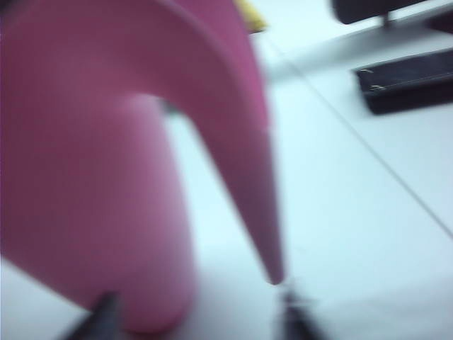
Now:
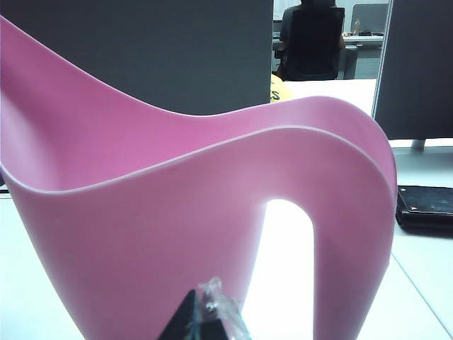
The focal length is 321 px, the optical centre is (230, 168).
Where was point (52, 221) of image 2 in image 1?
out of view
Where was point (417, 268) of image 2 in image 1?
[385, 146]
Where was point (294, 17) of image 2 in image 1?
out of view
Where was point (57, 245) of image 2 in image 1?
out of view
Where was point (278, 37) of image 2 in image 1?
out of view
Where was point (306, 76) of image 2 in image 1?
out of view
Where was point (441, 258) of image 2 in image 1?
[410, 130]
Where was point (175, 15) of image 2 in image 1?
out of view
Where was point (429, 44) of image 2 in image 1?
out of view
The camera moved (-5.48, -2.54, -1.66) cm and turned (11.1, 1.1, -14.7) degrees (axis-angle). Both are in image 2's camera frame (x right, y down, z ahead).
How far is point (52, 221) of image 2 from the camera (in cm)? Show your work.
In image 1: out of view, so can't triangulate
Depth by eye ≈ 13.9 cm
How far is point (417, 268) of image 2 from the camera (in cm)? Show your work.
In image 1: (385, 146)
Lens distortion: small
Corrected for the turn = (385, 146) rotated by (-11.1, -1.1, 14.7) degrees = (373, 247)
Parallax in x = 373 - 417 = -44 px
Pixels from centre = 373 - 230 = 143 px
Depth = (focal length · move right - pixels from centre · move ahead) / parallax = (321 · (-5.48) - 143 · (-1.66)) / (-44) = (-1759.08 - (-237.38)) / (-44) = -1521.7 / (-44) = 34.6 cm
